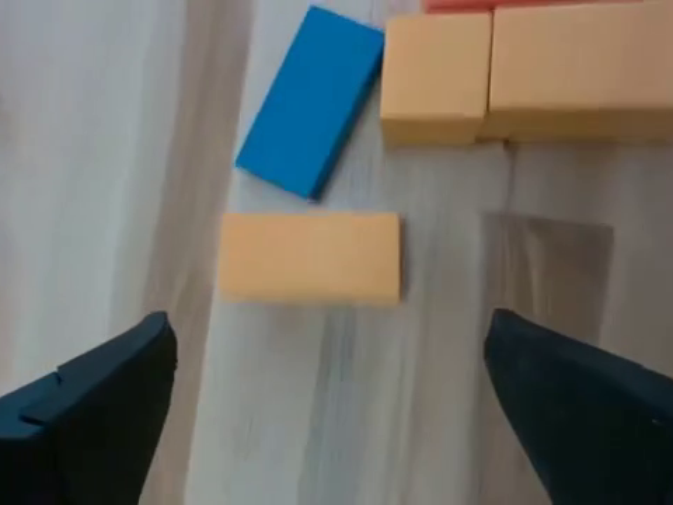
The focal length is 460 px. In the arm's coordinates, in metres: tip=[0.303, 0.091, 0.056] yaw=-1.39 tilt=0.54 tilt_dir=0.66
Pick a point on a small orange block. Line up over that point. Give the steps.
Small orange block: pixel (311, 256)
Spot straight below the gripper: (356, 328)
Gap right in the image ≈ -0.009 m
Gap up in the image ≈ 0.022 m
Image right, in the arm's axes = (cos(yaw), sin(yaw)) = (cos(-1.39), sin(-1.39)) = (0.180, -0.984)
Image up, in the arm's axes = (-sin(yaw), cos(yaw)) = (0.984, 0.180)
Move = gap right · image right + gap up · image up = -0.009 · (0.180, -0.984) + 0.022 · (0.984, 0.180) = (0.020, 0.013) m
Goal = tip + move = (0.303, 0.091) + (0.020, 0.013) = (0.323, 0.104) m
Length of the move = √(0.020² + 0.013²) = 0.024 m
Already lined up (within 0.02 m)? 0.024 ≥ 0.02, so no
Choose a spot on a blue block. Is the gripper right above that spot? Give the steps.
Blue block: pixel (311, 101)
Spot straight below the gripper: (356, 328)
Gap right in the image ≈ -0.009 m
Gap up in the image ≈ 0.072 m
Image right, in the arm's axes = (cos(yaw), sin(yaw)) = (cos(-1.39), sin(-1.39)) = (0.180, -0.984)
Image up, in the arm's axes = (-sin(yaw), cos(yaw)) = (0.984, 0.180)
Move = gap right · image right + gap up · image up = -0.009 · (0.180, -0.984) + 0.072 · (0.984, 0.180) = (0.069, 0.022) m
Goal = tip + move = (0.303, 0.091) + (0.069, 0.022) = (0.372, 0.113) m
Length of the move = √(0.069² + 0.022²) = 0.072 m
Lined up (within 0.02 m)? 0.072 ≥ 0.02, so no
